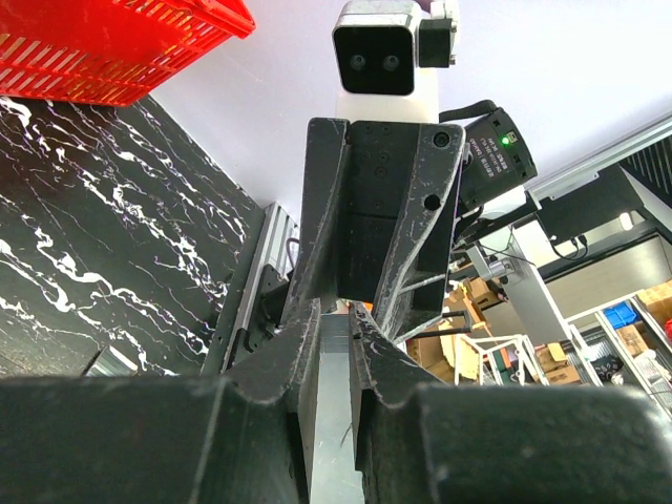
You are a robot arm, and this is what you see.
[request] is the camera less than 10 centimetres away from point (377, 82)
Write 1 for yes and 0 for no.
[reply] 0
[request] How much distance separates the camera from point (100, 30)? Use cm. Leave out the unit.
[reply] 43.0
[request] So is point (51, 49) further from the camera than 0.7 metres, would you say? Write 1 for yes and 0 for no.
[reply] 0
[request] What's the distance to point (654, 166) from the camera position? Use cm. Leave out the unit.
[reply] 362.3
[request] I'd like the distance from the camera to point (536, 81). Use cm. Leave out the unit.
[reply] 73.0
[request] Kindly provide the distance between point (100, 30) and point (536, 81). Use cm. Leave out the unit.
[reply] 68.4
